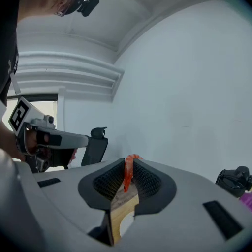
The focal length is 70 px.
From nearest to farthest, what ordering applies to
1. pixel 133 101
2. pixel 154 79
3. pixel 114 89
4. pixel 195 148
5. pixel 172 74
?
1. pixel 195 148
2. pixel 172 74
3. pixel 154 79
4. pixel 133 101
5. pixel 114 89

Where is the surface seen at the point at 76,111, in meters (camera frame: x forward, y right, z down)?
(1.180, -0.888, -0.252)

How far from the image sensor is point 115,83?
1.437 meters

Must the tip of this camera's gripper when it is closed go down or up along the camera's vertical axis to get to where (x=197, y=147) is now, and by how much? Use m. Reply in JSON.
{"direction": "down", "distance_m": 0.132}

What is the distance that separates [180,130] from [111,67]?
1352 millimetres

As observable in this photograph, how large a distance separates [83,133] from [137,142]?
3.194 ft

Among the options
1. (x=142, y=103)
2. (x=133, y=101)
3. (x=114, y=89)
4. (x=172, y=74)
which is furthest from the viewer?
(x=114, y=89)

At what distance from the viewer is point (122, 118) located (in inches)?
51.36

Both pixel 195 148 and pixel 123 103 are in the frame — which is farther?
pixel 123 103

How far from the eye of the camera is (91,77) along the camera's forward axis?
4.069 ft

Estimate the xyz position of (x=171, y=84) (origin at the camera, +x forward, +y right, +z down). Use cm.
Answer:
(58.6, 43.7, -40.4)

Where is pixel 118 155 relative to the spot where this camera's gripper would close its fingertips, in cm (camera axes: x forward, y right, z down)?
(145.3, -18.0, 58.7)

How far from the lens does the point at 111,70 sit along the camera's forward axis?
1.096 m

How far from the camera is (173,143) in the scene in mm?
630

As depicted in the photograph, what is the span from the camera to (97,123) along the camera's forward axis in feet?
4.650

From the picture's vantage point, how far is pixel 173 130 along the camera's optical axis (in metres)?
0.625

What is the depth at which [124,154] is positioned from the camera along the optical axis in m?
1.335

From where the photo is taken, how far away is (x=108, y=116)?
5.124ft

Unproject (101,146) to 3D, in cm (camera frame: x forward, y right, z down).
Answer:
(87.5, -30.5, 25.5)

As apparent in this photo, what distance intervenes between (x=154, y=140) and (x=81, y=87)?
1.548 m

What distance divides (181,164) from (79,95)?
180.3cm

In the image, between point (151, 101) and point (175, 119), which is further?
point (151, 101)

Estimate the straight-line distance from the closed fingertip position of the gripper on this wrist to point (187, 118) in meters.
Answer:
0.669

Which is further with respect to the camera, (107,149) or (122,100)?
(107,149)

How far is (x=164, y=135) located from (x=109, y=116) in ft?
3.894

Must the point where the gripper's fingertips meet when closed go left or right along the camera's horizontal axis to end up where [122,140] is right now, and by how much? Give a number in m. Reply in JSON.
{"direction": "left", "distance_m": 0.060}

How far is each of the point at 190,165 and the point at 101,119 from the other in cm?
152.4
